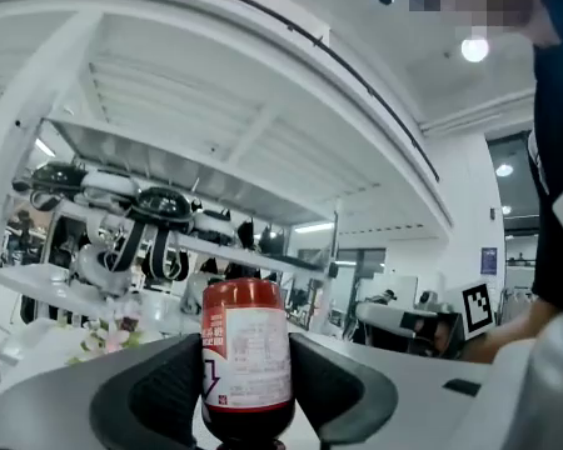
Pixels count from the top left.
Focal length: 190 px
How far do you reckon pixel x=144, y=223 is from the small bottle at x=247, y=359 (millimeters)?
Roughly 825 mm.

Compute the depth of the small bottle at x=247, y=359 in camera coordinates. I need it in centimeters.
Roughly 6.6 cm.

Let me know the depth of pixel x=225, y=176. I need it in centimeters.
Roughly 100.5 cm.

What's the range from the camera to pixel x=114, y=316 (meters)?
Roughly 0.257 m.

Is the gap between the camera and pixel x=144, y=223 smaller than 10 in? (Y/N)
N.

